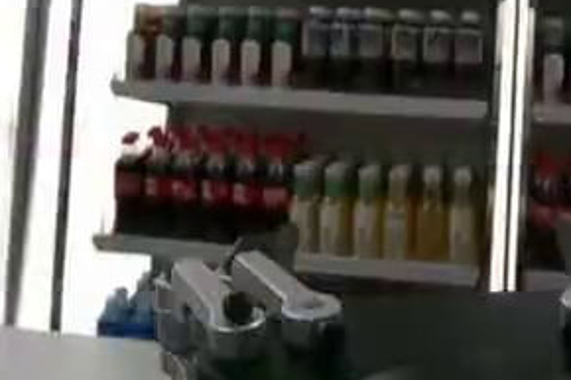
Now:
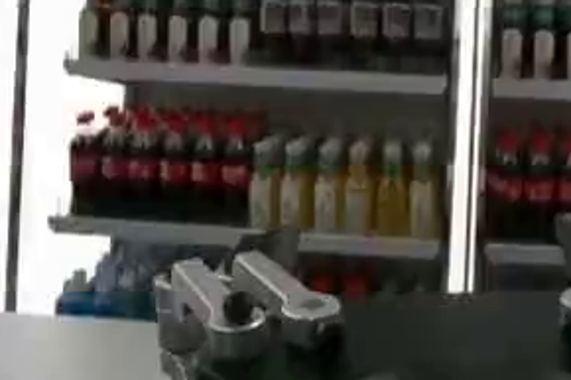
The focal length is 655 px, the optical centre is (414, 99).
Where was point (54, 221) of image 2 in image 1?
[97, 239]
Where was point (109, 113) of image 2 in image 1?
[152, 134]
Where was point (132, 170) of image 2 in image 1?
[175, 190]
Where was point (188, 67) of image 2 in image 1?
[230, 90]
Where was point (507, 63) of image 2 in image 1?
[548, 89]
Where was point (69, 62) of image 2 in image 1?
[116, 83]
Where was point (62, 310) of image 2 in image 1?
[104, 330]
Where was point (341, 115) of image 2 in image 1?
[381, 139]
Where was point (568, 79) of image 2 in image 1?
out of view
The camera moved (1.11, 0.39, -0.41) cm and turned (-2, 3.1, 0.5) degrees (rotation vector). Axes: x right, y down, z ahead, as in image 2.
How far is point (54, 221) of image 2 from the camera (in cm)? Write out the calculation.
Same point in image 1: (97, 239)
Lens distortion: small
With the camera's turn undone = (97, 239) rotated by (2, -3.1, -0.5) degrees = (56, 222)
Disparity in x = 56 - 54 = 2 px, too small to triangulate
Depth ≈ 147.7 cm
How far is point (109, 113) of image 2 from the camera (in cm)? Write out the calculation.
Same point in image 1: (152, 134)
Lens distortion: small
With the camera's turn undone = (152, 134) rotated by (2, -3.1, -0.5) degrees = (111, 114)
Disparity in x = 111 - 109 = 2 px, too small to triangulate
Depth ≈ 159.5 cm
